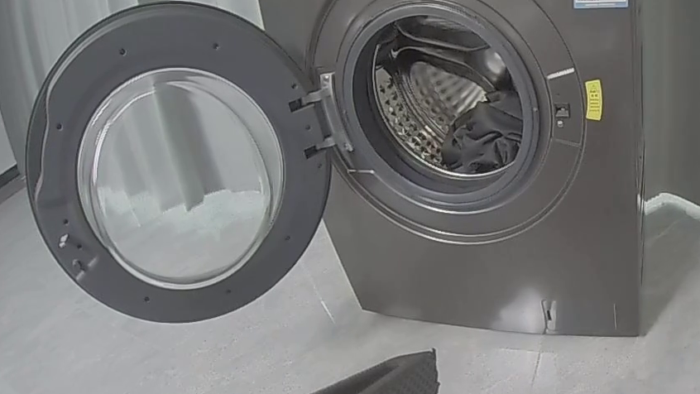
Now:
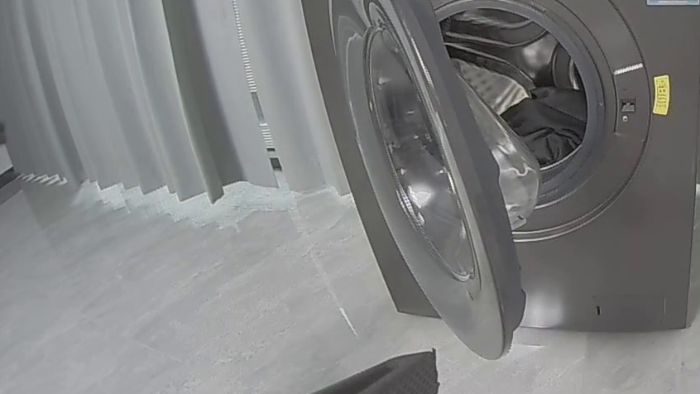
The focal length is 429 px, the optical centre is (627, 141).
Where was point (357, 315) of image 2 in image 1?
[331, 310]
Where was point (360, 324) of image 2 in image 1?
[333, 318]
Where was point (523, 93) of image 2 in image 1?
[482, 96]
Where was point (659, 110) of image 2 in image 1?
[593, 115]
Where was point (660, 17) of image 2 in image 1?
[591, 21]
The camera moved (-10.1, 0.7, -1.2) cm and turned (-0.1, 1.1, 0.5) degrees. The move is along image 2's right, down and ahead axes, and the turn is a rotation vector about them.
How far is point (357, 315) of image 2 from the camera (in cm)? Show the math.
Match in image 1: (331, 310)
Lens distortion: too large to triangulate
Depth by eye ≈ 80.0 cm
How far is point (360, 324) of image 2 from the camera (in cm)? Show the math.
Match in image 1: (333, 318)
Lens distortion: too large to triangulate
Depth by eye ≈ 78.1 cm
